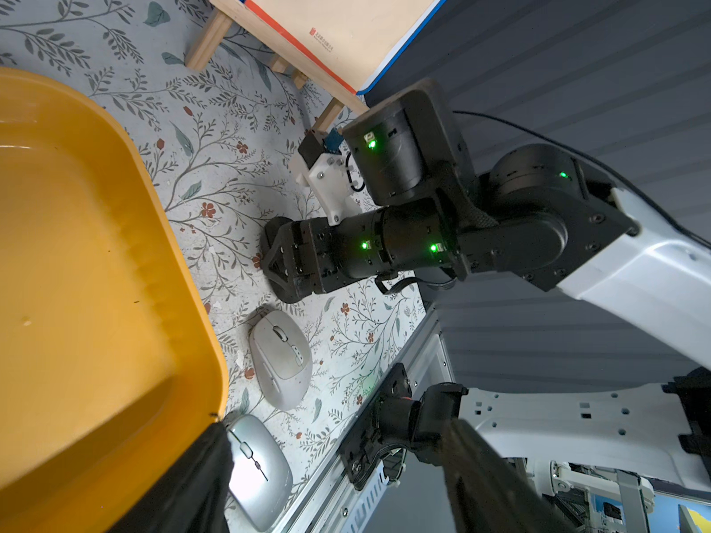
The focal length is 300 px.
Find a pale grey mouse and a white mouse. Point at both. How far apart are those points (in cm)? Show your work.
Pale grey mouse: at (261, 476), depth ≈ 28.3 cm
White mouse: at (277, 339), depth ≈ 31.1 cm
Offset in the image plane ≈ 11.5 cm
Depth offset = 31.1 - 28.3 = 2.8 cm
Straight-line distance = √(offset in the image plane² + depth offset²) = √(11.5² + 2.8²) = 11.8 cm
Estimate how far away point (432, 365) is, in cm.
64.5
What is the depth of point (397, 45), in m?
0.348
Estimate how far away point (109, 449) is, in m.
0.215
